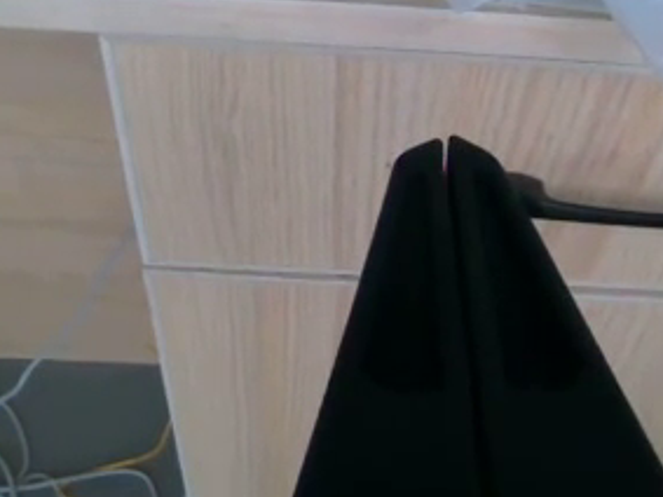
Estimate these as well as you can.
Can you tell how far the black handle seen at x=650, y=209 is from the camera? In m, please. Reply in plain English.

Measured from the camera, the black handle seen at x=650, y=209 is 0.317 m away.

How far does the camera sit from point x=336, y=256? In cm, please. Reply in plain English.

Point x=336, y=256 has a depth from the camera of 34.8 cm.

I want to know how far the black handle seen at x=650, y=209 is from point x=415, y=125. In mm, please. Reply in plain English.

A string stretched from the black handle seen at x=650, y=209 to point x=415, y=125 would measure 112 mm.

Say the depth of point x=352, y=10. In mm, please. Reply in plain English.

In camera coordinates, point x=352, y=10 has a depth of 263 mm.

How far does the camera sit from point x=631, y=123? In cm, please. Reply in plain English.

The distance between the lens and point x=631, y=123 is 28.5 cm.

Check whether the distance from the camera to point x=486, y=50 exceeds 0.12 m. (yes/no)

Yes.

